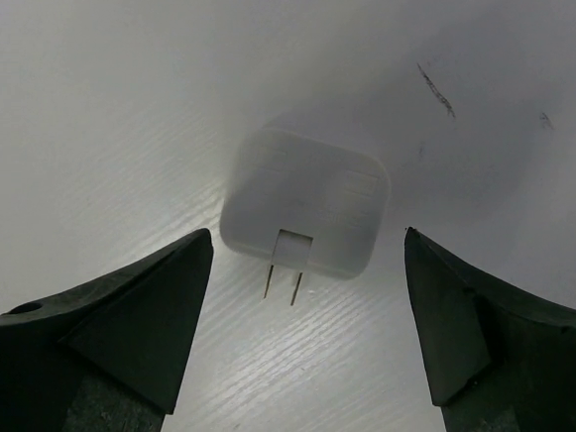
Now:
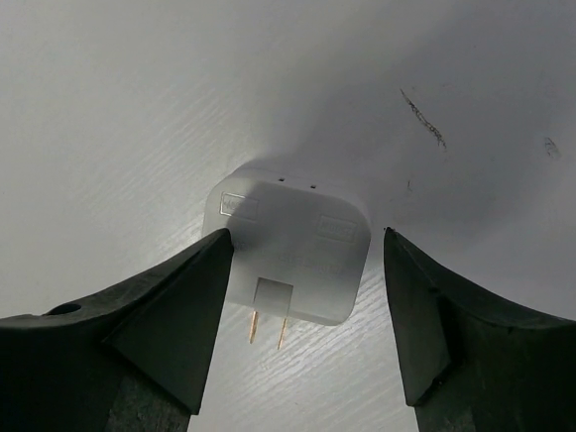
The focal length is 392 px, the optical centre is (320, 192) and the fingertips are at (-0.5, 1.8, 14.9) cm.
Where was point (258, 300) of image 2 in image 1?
[277, 253]
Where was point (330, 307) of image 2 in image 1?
[348, 260]
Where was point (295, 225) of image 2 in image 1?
[319, 181]
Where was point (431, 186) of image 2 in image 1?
[441, 153]
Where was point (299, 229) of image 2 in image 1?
[323, 185]
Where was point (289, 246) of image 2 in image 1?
[313, 201]
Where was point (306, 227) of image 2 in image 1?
[329, 183]
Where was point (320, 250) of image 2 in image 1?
[342, 206]
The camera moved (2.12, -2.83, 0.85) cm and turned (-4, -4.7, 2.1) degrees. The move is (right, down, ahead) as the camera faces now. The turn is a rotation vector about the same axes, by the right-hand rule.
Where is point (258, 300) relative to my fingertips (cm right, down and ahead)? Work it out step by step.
Same point in image 1: (277, 253)
Lens distortion: small
Without the rotation = (277, 253) rotated by (4, 4.7, -2.1) degrees = (311, 226)
Shift in y = 226 - 300 = -74 px
Pixels from centre = 226 - 192 = 34 px
Depth = (focal length * move down - pixels from centre * move ahead) / shift = (392 * (-2.83) - 34 * 0.85) / (-74) = (-1109.36 - 28.9) / (-74) = -1138.26 / (-74) = 15.4 cm
Right of the camera = (x - centre x) * depth / focal length = (258 - 320) * 15.4 / 392 = -2.4 cm
Down from the camera = (y - centre y) * depth / focal length = (300 - 192) * 15.4 / 392 = 4.2 cm
From the fingertips = (right, down, depth) - fingertips = (-2.4, 4.2, 15.4) - (-0.5, 1.8, 14.9) = (-1.9, 2.4, 0.5) cm
Would closing now pinch that exact spot? no
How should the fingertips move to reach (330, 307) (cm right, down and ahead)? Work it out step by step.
Same point in image 1: (348, 260)
Lens distortion: small
Without the rotation = (348, 260) rotated by (4, 4.7, -2.1) degrees = (382, 231)
Shift in y = 231 - 307 = -76 px
Pixels from centre = 231 - 192 = 39 px
Depth = (focal length * move down - pixels from centre * move ahead) / shift = (392 * (-2.83) - 39 * 0.85) / (-76) = (-1109.36 - 33.15) / (-76) = -1142.51 / (-76) = 15.0 cm
Right of the camera = (x - centre x) * depth / focal length = (330 - 320) * 15.0 / 392 = 0.4 cm
Down from the camera = (y - centre y) * depth / focal length = (307 - 192) * 15.0 / 392 = 4.4 cm
From the fingertips = (right, down, depth) - fingertips = (0.4, 4.4, 15.0) - (-0.5, 1.8, 14.9) = (0.9, 2.6, 0.1) cm
Would closing now pinch that exact spot? maybe
